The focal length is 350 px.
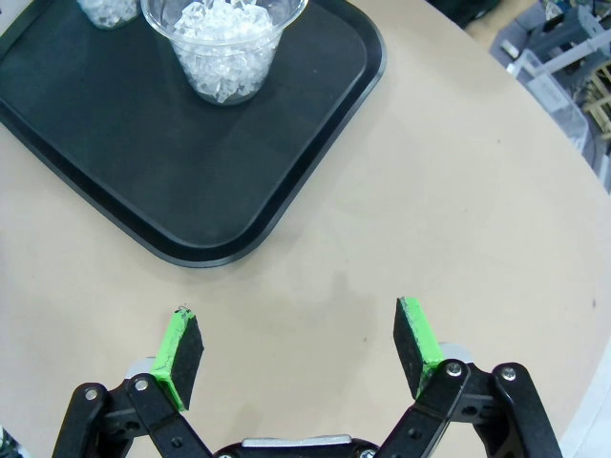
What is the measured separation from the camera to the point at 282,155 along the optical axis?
0.815 ft

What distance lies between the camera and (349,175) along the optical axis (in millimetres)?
260

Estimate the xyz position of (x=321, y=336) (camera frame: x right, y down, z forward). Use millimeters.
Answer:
(11, 72, 248)

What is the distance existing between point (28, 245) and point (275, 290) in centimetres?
20.2

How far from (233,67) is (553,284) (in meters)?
0.349

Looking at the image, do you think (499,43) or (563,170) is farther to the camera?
(499,43)

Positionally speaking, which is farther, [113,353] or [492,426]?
[113,353]

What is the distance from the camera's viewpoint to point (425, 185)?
0.270 meters

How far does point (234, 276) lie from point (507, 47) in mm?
1725

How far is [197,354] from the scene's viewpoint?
0.418ft

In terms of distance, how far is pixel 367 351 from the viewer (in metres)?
0.253

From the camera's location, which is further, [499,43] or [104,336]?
[499,43]

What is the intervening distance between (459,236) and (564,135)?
8.24 inches

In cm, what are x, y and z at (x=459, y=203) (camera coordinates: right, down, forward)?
(13.0, -2.9, 27.5)

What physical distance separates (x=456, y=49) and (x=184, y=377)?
1.162 ft

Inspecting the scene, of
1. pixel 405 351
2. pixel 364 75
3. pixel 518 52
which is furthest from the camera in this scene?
pixel 518 52

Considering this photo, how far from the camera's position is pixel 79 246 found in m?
0.220

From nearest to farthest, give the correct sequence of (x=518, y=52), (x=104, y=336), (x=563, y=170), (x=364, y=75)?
(x=104, y=336)
(x=364, y=75)
(x=563, y=170)
(x=518, y=52)

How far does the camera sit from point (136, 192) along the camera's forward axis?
228 millimetres

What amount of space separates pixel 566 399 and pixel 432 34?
427mm

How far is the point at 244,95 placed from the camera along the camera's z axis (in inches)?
9.26

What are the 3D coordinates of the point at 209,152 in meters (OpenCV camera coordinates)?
(-0.069, -0.061, 0.239)

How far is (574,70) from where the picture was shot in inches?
46.85
